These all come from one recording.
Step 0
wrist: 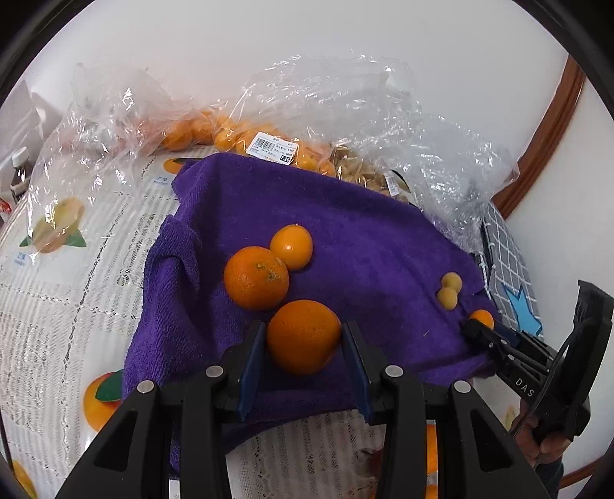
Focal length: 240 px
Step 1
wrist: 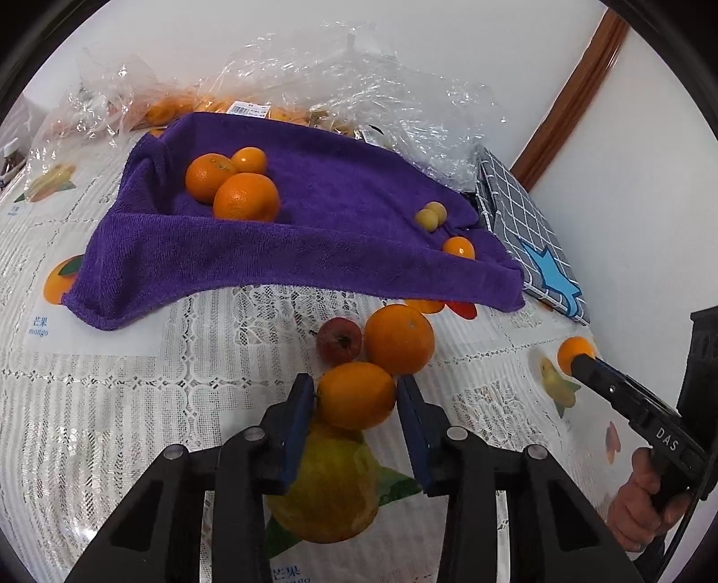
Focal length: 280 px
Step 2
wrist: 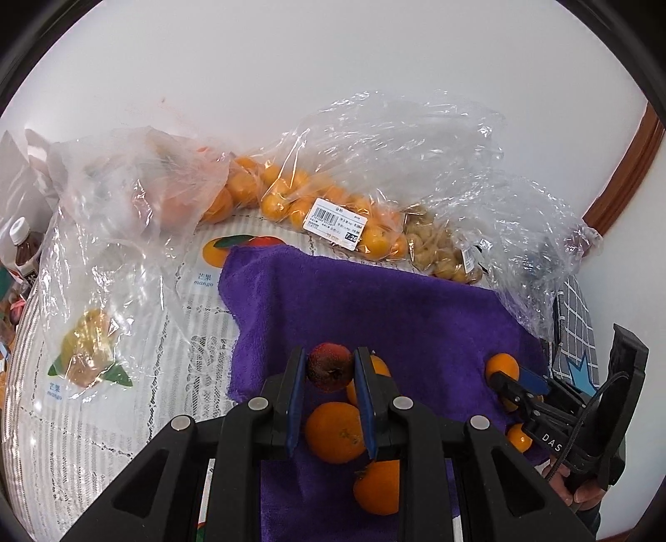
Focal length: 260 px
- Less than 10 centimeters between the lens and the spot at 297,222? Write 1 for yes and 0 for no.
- 0
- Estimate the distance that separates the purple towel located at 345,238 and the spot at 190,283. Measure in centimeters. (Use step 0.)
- Around 16.1 centimeters.
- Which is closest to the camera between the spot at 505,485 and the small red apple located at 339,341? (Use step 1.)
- The spot at 505,485.
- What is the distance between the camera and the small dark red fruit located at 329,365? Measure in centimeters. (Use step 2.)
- Around 11.1 centimeters.
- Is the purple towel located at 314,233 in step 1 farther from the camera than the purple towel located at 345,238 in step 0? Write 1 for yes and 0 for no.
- 0
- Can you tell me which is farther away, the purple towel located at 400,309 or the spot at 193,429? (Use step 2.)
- The purple towel located at 400,309.
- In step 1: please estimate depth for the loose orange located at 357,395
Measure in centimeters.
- Around 11.0 centimeters.
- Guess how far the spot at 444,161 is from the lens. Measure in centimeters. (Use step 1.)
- Around 34.1 centimeters.
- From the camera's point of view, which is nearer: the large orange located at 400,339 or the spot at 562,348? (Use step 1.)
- The large orange located at 400,339.
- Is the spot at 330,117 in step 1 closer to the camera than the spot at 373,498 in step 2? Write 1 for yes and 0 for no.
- 0
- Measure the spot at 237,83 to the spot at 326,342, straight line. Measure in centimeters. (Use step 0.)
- Around 35.8 centimeters.
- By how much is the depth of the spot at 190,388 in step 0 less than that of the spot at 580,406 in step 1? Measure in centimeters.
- 14.8 centimeters.
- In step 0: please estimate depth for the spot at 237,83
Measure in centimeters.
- Around 26.0 centimeters.
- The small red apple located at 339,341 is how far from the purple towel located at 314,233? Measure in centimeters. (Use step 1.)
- Around 5.9 centimeters.
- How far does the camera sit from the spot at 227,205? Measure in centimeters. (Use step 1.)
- Around 13.7 centimeters.
